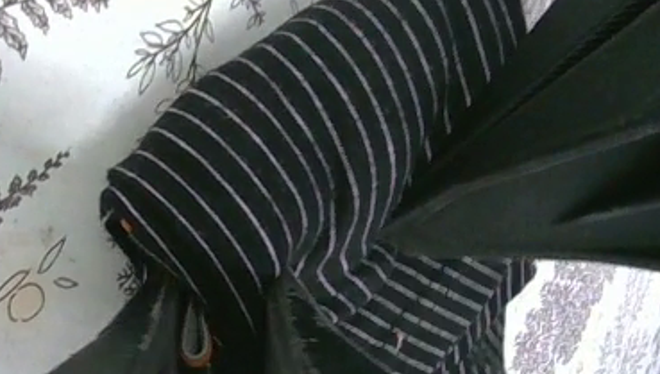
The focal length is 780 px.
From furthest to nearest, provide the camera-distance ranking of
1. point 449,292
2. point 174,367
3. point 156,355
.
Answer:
1. point 449,292
2. point 174,367
3. point 156,355

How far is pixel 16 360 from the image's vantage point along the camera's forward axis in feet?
0.44

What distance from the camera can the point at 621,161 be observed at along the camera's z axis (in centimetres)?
13.7

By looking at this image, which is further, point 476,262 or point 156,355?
point 476,262

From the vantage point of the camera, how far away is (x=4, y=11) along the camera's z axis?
0.387 ft

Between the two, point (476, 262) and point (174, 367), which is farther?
point (476, 262)

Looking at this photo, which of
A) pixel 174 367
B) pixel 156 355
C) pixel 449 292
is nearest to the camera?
pixel 156 355

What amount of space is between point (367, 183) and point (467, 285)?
1.77 inches

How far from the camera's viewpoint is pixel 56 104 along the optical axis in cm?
13.0

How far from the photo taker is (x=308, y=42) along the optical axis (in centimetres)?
15.1

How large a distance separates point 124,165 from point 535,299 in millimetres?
221

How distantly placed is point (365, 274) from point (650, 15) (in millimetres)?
74

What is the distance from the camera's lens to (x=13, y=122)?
0.12 m

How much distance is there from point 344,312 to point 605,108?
0.223ft

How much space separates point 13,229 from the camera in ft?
0.42

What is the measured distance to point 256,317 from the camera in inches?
5.37

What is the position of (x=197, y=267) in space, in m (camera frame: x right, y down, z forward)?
(-0.023, 0.014, 0.133)

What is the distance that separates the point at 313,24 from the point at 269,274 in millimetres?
51

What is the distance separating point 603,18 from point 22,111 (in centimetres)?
9.8

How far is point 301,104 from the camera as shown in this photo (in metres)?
0.14

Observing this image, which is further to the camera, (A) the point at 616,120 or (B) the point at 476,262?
(B) the point at 476,262

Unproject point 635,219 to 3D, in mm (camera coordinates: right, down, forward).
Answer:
(55, 6, 149)

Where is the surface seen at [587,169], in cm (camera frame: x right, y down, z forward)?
(4.3, -0.3, 13.9)
